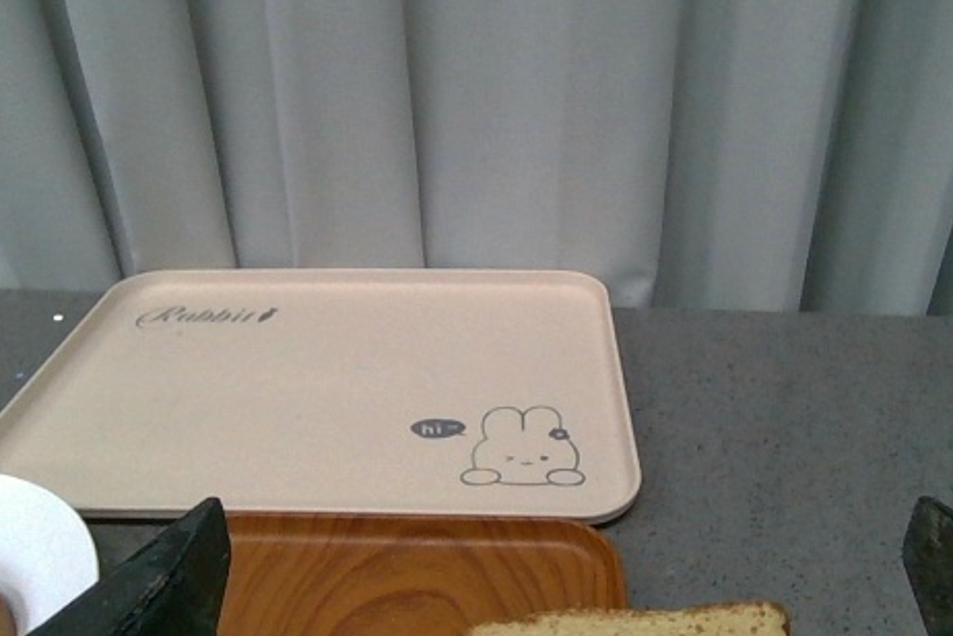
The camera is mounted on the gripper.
[request] left/right + up/down from the gripper axis to the plate located at <3, 529>
[reply] Translate 24.2 centimetres to the left and 21.1 centimetres down.
[request] Work out how far left or right the orange tray located at <343, 608> is from the claw.
[reply] It's 7.4 centimetres to the left.
[request] Guess how far the plate located at <3, 529> is from the lens.
[reply] I'd say 39.6 centimetres.
[request] how much further forward from the jaw tips to the orange tray located at <343, 608>
[reply] 18.9 centimetres.
